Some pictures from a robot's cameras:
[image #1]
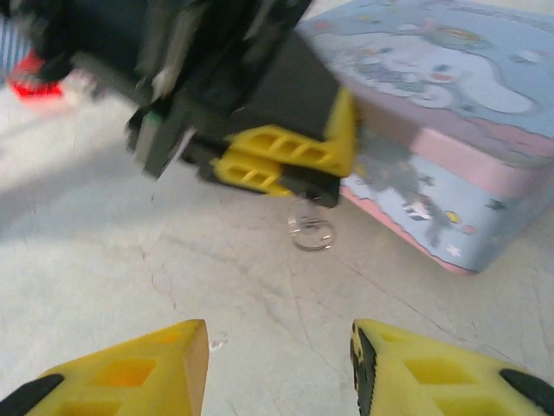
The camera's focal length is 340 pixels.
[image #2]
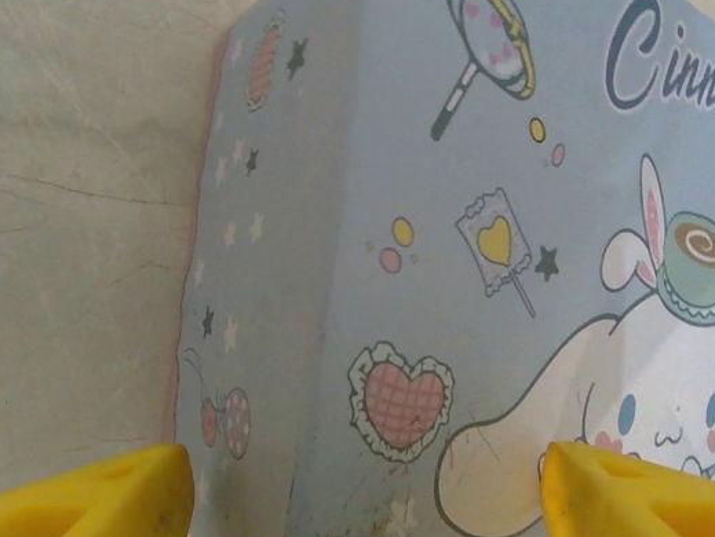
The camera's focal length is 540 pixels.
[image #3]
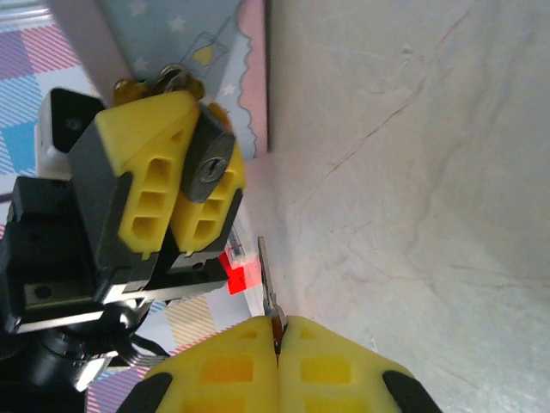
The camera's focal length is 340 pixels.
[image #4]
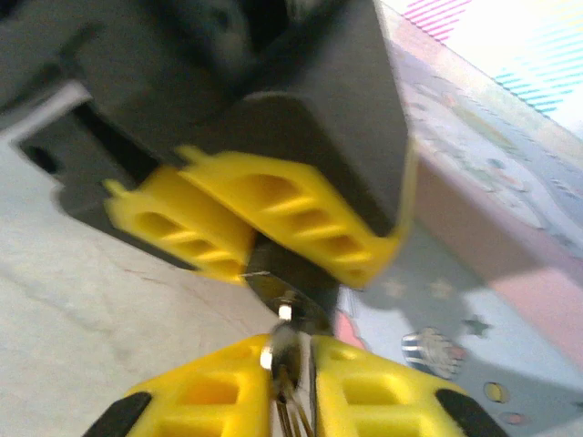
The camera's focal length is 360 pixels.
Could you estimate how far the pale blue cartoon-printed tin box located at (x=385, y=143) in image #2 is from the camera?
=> 77 mm
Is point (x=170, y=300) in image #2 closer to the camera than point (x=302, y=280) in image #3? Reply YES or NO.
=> YES
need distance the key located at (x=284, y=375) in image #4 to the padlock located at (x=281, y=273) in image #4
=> 24 mm
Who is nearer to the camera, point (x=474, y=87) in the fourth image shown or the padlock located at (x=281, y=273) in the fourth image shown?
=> the padlock located at (x=281, y=273) in the fourth image shown
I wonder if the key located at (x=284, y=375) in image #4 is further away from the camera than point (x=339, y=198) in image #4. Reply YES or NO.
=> YES
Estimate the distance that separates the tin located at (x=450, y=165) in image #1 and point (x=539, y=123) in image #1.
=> 35 mm
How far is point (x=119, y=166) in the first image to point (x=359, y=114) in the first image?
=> 234 mm
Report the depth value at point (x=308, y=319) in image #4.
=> 83 mm
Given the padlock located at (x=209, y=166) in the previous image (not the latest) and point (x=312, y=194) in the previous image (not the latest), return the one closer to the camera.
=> the padlock located at (x=209, y=166) in the previous image (not the latest)
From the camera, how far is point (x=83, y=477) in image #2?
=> 77 mm
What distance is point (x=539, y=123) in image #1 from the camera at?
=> 132 mm
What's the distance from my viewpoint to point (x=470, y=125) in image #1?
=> 138 mm
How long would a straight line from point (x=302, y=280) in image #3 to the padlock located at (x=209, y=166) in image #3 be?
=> 148 mm
